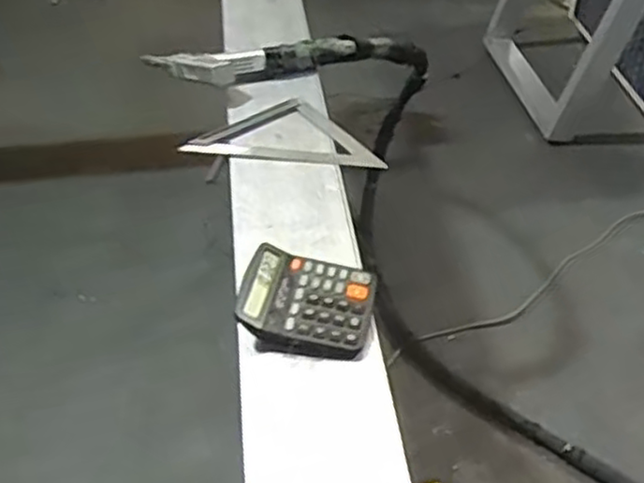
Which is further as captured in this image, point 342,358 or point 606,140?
point 606,140

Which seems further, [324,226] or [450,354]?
[450,354]

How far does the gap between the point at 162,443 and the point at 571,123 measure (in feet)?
4.401

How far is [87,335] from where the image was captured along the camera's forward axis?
161.9cm

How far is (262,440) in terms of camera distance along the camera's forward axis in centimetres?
74.8

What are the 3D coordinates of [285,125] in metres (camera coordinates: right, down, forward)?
(-0.054, -0.170, 1.066)

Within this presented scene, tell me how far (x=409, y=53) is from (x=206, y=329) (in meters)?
0.782

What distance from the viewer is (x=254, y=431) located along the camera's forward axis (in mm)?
754

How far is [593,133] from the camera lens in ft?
6.586

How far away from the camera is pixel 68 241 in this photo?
1.905 m

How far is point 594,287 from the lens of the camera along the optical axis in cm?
165.7

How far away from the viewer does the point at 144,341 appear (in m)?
1.632

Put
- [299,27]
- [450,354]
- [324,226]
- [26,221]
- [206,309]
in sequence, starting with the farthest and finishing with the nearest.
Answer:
1. [26,221]
2. [206,309]
3. [450,354]
4. [299,27]
5. [324,226]

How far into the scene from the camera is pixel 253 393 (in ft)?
2.523

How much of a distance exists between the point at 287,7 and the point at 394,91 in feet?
3.149

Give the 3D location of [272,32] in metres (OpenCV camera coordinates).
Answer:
(-0.093, -0.395, 1.362)

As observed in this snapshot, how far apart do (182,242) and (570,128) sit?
1094mm

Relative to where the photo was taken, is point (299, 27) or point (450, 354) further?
point (450, 354)

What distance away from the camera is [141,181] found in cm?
198.8

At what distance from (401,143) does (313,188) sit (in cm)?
105.6

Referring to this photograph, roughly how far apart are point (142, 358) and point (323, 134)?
79.7cm

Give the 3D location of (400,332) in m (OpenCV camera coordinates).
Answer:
(0.166, 0.192, 1.553)

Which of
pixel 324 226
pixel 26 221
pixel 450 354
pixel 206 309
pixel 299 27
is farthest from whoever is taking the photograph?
pixel 26 221
